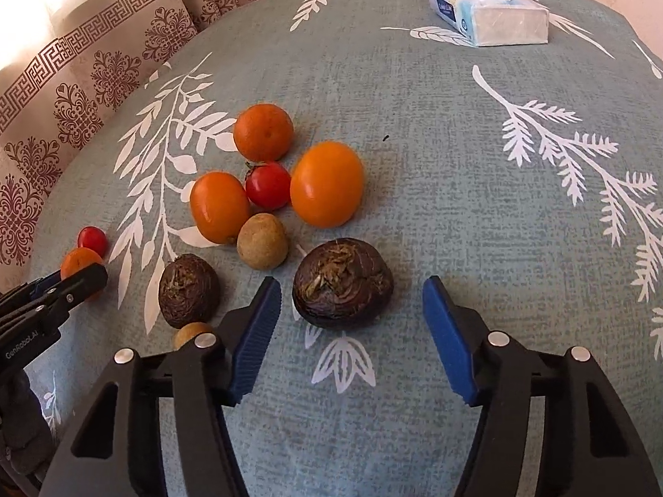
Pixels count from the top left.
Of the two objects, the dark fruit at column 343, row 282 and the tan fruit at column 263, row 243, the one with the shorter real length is the tan fruit.
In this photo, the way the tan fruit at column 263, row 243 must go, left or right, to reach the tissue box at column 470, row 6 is right.
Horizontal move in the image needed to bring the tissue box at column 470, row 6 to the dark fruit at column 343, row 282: left.
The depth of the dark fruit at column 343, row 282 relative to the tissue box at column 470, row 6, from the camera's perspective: closer.
